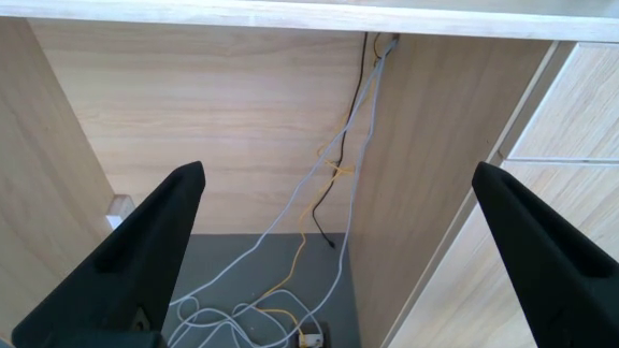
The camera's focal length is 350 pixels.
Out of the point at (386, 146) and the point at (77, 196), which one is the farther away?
point at (77, 196)

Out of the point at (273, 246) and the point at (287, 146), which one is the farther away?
point at (273, 246)

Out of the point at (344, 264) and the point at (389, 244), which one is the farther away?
point at (344, 264)

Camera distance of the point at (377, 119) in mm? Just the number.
881

